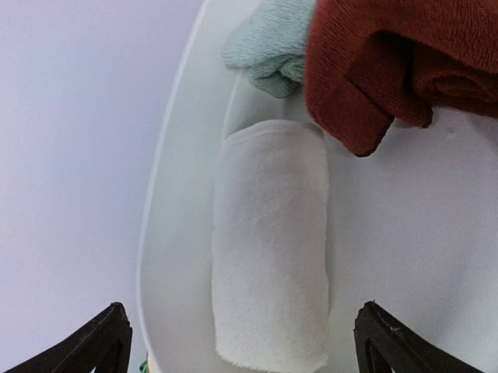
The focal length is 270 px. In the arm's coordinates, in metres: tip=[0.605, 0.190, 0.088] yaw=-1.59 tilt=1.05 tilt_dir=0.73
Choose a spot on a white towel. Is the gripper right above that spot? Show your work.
White towel: at (270, 284)
Where the gripper would land: (299, 307)
Offset right in the image: about -0.010 m
Offset up in the image: about 0.012 m
Image right, in the arm's axes = (cos(yaw), sin(yaw)) = (cos(-1.59), sin(-1.59)) = (-0.019, -1.000)
Image up, in the arm's axes = (-sin(yaw), cos(yaw)) = (1.000, -0.019)
Move = offset right * image right + offset up * image up = -0.010 * (-0.019, -1.000) + 0.012 * (1.000, -0.019) = (0.012, 0.010) m
Target = tip + move = (0.605, 0.190) + (0.012, 0.010) = (0.617, 0.200) m
Distance to move = sqrt(0.012^2 + 0.010^2) = 0.016 m
Lined up (within 0.02 m)? 0.016 < 0.02, so yes
